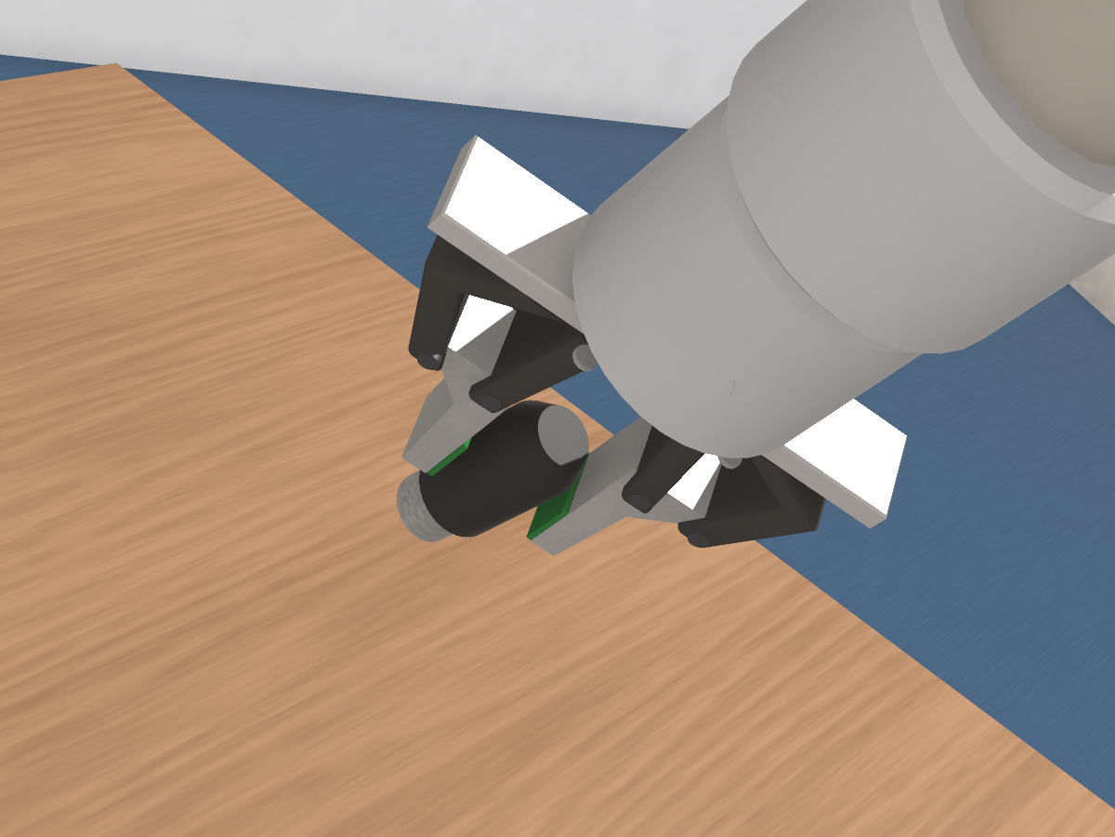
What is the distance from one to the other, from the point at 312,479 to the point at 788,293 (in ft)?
1.047

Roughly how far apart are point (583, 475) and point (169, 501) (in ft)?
0.627

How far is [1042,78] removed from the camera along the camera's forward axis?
0.380m

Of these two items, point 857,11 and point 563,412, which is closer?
point 857,11

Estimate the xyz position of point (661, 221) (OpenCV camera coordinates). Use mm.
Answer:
(18, -34, 441)

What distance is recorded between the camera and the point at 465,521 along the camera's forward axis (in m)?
0.530

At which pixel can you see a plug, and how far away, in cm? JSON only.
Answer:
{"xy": [497, 473], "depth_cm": 51.7}

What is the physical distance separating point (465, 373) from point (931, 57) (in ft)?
0.467

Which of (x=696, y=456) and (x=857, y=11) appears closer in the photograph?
(x=857, y=11)

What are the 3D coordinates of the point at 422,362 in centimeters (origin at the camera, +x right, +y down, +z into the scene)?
(-2.6, -1.1, 49.1)

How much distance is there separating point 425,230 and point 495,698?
2.083 metres

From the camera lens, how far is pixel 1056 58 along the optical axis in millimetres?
377

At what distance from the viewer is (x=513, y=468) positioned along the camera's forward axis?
1.684 feet

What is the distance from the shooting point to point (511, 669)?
0.685 metres

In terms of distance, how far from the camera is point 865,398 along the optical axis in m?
2.846

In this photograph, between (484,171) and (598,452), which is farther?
(598,452)

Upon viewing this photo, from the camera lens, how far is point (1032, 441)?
2942 millimetres

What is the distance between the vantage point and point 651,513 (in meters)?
0.513
